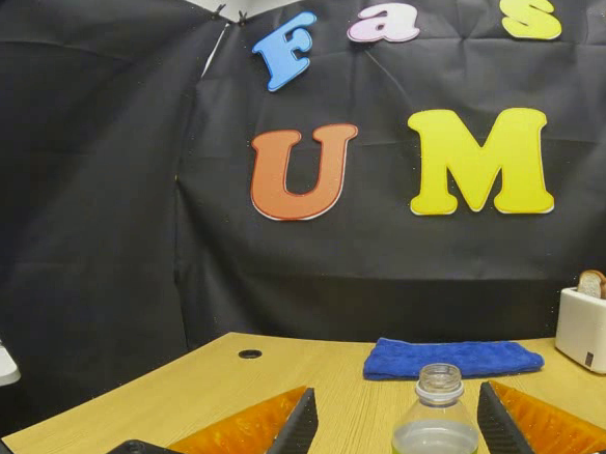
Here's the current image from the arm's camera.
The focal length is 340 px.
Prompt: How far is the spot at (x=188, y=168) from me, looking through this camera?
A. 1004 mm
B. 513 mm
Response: A

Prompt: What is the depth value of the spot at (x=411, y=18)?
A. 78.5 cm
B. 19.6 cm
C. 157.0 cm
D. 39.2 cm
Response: A

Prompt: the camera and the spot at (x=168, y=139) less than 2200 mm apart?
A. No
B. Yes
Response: B

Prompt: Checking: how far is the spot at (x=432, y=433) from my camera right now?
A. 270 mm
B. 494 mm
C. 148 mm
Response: C

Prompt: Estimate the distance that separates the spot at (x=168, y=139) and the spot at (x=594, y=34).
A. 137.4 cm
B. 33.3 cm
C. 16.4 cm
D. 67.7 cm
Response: A

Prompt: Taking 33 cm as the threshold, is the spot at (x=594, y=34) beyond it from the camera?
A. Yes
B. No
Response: A

